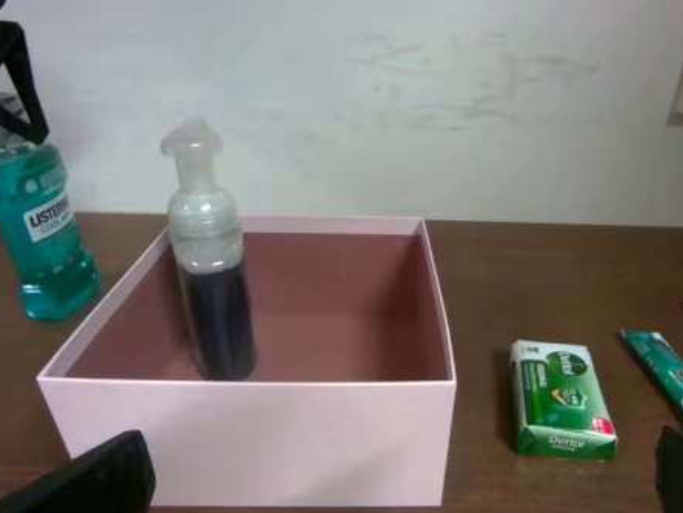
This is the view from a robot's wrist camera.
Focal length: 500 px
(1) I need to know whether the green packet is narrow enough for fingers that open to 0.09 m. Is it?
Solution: yes
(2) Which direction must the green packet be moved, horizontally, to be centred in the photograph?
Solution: left
